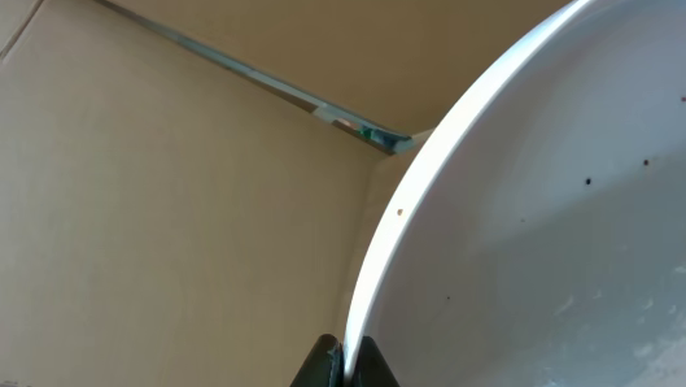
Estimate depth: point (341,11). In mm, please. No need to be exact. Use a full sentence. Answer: In camera coordinates, point (341,11) has a depth of 565 mm.
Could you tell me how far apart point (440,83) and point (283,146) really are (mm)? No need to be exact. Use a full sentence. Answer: The direct distance between point (440,83) and point (283,146) works out to 335 mm.
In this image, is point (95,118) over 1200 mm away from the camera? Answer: No
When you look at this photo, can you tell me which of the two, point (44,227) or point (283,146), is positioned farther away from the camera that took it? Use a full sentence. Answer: Seen from the camera, of point (44,227) and point (283,146) the further one is point (283,146).
